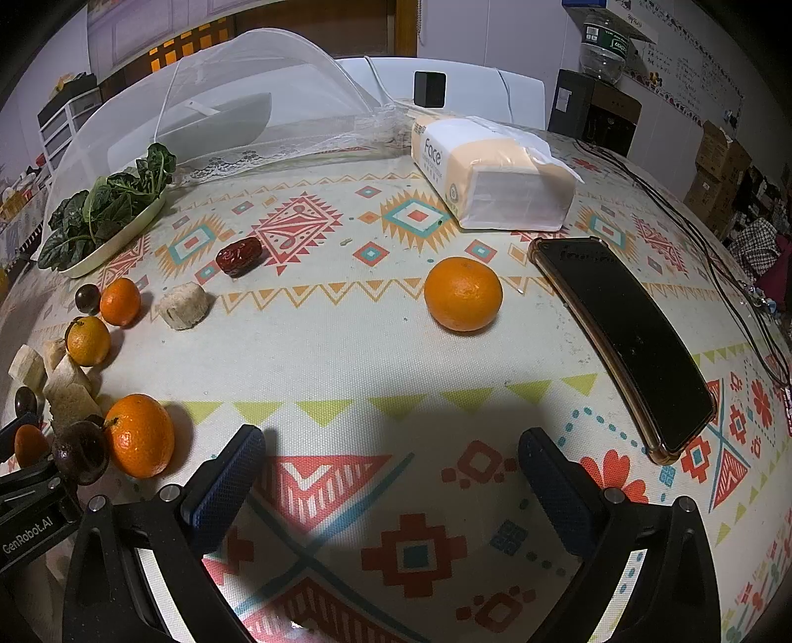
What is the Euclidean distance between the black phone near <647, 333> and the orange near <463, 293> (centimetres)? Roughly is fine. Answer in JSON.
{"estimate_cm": 12}
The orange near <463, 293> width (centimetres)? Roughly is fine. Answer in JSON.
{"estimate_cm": 3}
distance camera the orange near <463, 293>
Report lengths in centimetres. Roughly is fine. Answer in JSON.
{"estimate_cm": 12}
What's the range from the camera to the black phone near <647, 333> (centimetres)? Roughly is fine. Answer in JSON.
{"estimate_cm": 13}
